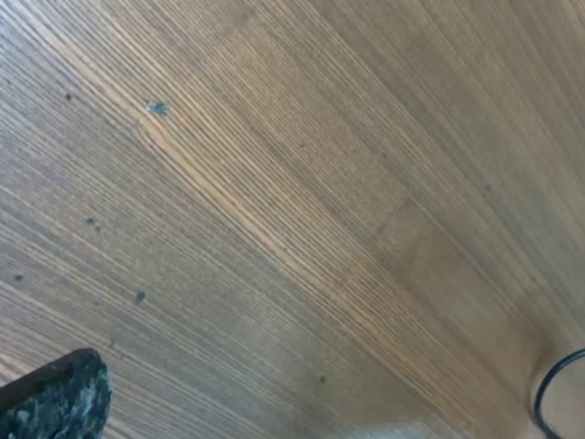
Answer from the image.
Pixel (414, 137) appears at a camera distance of 38 cm.
When pixel (526, 403) and pixel (421, 136) are compared by distance to the camera, the closer is pixel (421, 136).
Of pixel (401, 210) and pixel (521, 354), nearest the camera position is pixel (401, 210).
Pixel (27, 421) lies at roughly 8 cm from the camera.
A string stretched from pixel (27, 421) to pixel (414, 137) would measure 33 cm.
In this image, the depth of pixel (366, 99) is roughly 36 cm.
